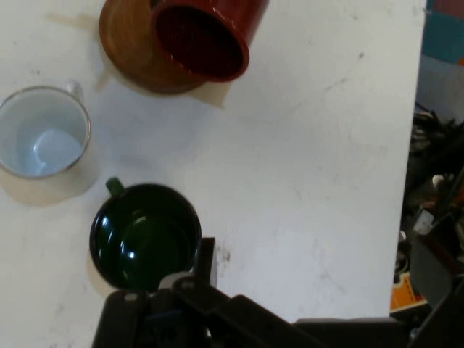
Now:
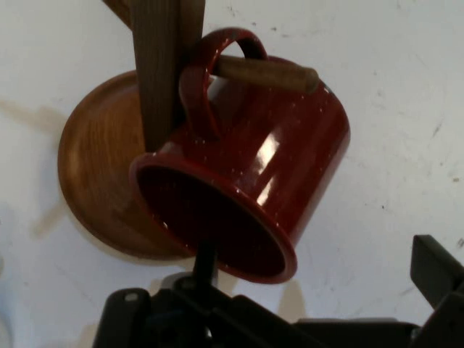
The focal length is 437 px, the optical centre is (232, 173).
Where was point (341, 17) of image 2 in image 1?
out of view
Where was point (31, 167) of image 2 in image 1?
[82, 50]
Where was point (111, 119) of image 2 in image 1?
[125, 12]
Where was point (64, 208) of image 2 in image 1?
[109, 72]
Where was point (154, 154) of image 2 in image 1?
[164, 2]
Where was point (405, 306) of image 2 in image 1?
[327, 96]
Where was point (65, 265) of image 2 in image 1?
[119, 103]
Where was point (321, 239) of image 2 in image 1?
[272, 67]
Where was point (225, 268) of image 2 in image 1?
[214, 79]
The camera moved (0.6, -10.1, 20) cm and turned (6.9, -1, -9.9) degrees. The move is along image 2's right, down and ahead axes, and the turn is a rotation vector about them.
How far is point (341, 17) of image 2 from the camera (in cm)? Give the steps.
In image 1: out of view, so can't triangulate
Estimated depth ≈ 41.7 cm
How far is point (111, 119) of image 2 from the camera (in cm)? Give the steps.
In image 1: (125, 12)
Lens distortion: small
Without the rotation = (125, 12) rotated by (-6.9, 1, 9.9) degrees = (160, 55)
Shift in y = 55 − 119 = -64 px
Pixels from centre = 55 − 173 = -118 px
Depth = (focal length × move down − pixels from centre × move ahead) / shift = (437 × (-10.1) − (-118) × 20) / (-64) = (-4413.7 − (-2360)) / (-64) = -2053.7 / (-64) = 32.1 cm
